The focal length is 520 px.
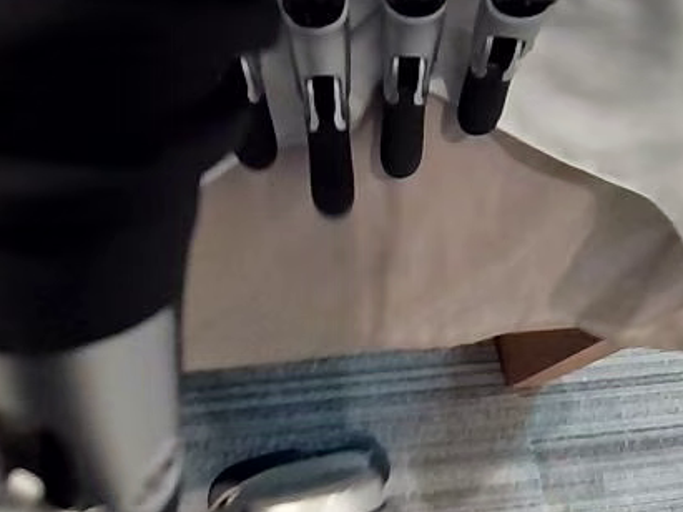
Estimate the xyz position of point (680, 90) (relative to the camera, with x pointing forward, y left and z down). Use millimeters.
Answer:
(162, -112, -55)

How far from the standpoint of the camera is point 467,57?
0.452 ft

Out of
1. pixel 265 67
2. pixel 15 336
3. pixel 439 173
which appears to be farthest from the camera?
pixel 439 173

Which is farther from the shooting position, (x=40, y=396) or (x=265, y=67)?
(x=265, y=67)

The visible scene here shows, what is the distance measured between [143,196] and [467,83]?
0.344 feet

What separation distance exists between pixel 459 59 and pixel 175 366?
0.355ft

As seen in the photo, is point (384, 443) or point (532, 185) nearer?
point (532, 185)

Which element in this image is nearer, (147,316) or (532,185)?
(147,316)

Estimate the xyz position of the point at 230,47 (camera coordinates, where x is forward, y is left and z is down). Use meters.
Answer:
(0.061, 0.013, -0.024)

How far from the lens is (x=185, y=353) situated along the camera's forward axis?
220mm

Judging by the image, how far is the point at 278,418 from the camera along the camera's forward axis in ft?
2.260

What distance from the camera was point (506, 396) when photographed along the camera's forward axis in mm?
712

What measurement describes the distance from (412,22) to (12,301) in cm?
10.1

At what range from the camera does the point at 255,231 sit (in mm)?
194

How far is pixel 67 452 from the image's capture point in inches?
3.22

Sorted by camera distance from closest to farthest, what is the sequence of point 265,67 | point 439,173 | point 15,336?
point 15,336 → point 265,67 → point 439,173

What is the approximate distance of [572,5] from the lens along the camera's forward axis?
155 mm

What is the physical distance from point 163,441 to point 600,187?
0.567ft

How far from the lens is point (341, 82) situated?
0.138m

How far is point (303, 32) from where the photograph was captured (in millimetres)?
124

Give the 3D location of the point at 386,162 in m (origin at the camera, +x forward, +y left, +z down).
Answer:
(0.164, -0.014, -0.030)

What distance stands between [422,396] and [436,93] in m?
0.608
